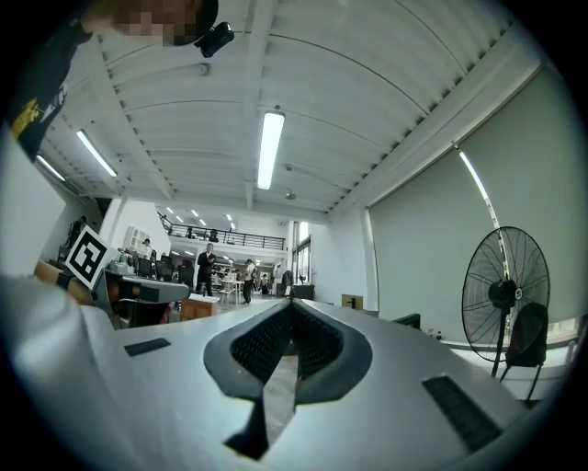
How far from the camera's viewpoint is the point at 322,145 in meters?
1.612

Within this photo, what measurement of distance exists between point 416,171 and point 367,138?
78.2 centimetres

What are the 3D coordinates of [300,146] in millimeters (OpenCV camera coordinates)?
(92, -1133, 1648)

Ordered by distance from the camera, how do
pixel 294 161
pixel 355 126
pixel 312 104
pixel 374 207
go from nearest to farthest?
pixel 312 104 < pixel 355 126 < pixel 294 161 < pixel 374 207

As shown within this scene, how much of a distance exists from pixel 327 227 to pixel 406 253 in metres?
2.057

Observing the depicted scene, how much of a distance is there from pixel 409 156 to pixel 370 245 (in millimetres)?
1464

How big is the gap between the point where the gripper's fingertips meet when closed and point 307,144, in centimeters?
193.7

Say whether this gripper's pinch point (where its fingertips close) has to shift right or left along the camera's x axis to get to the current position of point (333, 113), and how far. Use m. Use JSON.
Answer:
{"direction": "right", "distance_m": 0.429}

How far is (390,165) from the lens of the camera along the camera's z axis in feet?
5.235

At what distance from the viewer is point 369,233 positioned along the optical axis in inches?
88.35

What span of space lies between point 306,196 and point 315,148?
1155 mm

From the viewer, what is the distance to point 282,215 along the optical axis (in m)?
3.082

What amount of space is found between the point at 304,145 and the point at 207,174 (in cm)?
175.7

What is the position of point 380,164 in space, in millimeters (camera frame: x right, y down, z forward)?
(1307, -1030, 1754)

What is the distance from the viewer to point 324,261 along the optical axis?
11.231 feet

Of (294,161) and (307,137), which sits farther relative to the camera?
(294,161)

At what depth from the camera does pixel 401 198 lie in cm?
168.5

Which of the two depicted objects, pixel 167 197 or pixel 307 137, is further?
pixel 167 197

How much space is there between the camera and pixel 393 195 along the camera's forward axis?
1.829 m

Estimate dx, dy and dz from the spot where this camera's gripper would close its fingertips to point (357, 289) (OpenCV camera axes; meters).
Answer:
(1.089, 0.905, 2.014)

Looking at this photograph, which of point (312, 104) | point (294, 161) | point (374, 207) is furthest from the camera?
point (374, 207)

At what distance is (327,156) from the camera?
177.8 centimetres

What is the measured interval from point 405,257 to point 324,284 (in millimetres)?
2078

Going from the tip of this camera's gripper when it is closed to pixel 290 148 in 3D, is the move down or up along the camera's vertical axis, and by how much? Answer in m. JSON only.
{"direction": "up", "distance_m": 1.179}

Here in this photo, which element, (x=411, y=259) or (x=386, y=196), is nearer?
(x=411, y=259)

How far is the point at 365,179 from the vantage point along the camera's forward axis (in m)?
2.107

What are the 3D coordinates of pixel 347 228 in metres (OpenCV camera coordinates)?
(1.070, -0.082, 2.638)
